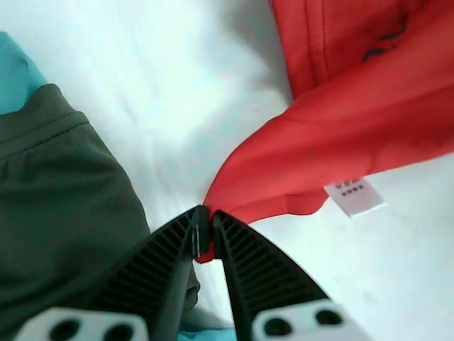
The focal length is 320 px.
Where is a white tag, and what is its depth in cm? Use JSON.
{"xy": [355, 195], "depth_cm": 14.3}
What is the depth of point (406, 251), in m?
0.168
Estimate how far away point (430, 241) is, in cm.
16.6
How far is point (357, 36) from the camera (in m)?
0.144
